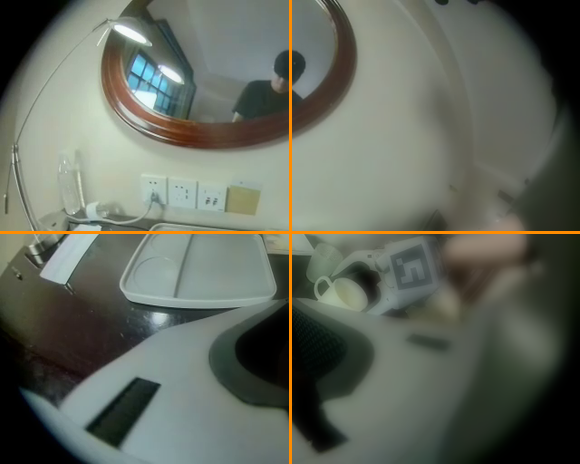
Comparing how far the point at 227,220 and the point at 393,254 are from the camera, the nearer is the point at 393,254.
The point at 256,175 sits 41.1 cm from the camera.
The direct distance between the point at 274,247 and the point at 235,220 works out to 17.4 cm.
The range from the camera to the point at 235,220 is 46.8 cm.
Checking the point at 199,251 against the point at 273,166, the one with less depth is the point at 199,251.
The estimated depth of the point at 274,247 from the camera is 42.7 cm.
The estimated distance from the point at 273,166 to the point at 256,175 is 6.2 cm.
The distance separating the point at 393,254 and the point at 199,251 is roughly 39.7 cm.
